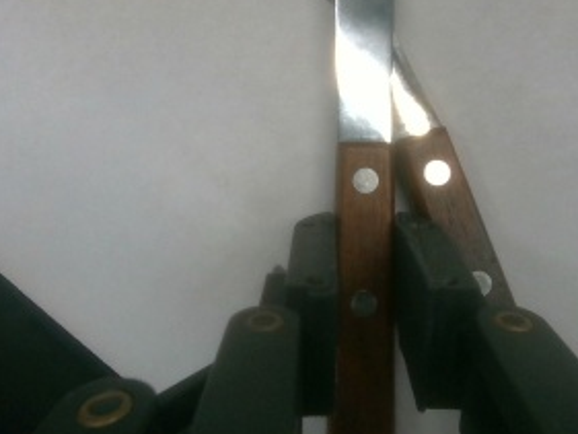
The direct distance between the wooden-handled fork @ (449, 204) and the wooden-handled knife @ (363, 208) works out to 0.017m.
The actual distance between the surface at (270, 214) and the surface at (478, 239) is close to 0.053m.
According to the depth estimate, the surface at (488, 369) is 0.059m from the camera.
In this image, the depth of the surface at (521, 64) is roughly 0.111m.
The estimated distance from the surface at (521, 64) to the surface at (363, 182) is 0.060m.
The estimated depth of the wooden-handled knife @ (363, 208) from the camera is 0.088m.
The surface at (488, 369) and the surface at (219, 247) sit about 0.074m from each other.
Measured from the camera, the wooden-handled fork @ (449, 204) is 0.085m away.
